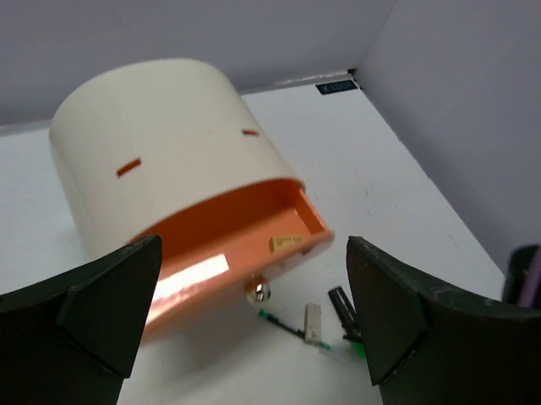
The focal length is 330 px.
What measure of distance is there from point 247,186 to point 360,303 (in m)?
0.16

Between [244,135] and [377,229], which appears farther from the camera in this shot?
[377,229]

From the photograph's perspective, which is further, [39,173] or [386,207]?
[386,207]

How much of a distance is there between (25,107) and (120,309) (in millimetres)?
569

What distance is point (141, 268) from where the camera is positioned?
125 mm

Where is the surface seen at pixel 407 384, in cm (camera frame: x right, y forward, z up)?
(3.7, 8.5, -4.6)

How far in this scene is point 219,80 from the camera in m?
0.35

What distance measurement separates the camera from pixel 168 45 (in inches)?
21.55

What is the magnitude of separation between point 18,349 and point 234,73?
2.193ft

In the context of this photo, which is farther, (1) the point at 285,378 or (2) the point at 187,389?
(1) the point at 285,378

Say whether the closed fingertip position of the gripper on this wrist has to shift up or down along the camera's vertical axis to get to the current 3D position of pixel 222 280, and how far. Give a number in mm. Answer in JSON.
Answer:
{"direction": "down", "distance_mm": 37}

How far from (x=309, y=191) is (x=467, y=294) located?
0.52 metres

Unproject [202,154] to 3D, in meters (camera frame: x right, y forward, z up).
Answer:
(-0.051, 0.273, 0.042)

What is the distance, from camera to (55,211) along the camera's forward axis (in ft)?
1.56

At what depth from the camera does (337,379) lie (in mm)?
454

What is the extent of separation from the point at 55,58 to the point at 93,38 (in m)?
0.06

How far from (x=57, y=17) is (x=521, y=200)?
79.5 cm

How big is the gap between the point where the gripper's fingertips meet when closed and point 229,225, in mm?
181

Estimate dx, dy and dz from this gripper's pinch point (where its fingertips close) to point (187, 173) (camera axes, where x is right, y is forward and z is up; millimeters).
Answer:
(-55, 113, 42)

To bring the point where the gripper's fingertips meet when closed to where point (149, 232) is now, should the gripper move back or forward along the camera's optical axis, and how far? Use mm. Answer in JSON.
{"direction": "forward", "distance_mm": 103}

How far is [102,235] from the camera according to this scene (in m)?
0.27

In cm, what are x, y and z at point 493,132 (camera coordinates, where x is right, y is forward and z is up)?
(42.0, 60.2, 13.5)

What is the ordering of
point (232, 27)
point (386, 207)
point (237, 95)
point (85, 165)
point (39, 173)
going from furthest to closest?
point (386, 207), point (232, 27), point (39, 173), point (237, 95), point (85, 165)

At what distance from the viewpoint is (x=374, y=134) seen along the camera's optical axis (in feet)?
2.35

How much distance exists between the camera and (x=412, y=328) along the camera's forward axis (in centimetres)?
8.1

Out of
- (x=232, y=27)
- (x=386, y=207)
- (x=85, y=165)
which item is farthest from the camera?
(x=386, y=207)

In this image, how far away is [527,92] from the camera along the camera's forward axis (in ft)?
1.77
